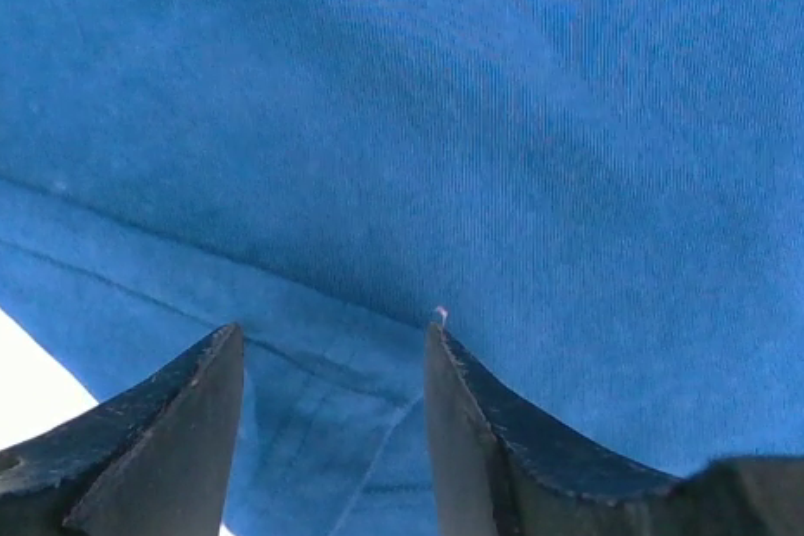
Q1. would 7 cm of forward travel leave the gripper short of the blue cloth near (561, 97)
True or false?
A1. false

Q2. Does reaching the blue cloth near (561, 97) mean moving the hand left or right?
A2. right

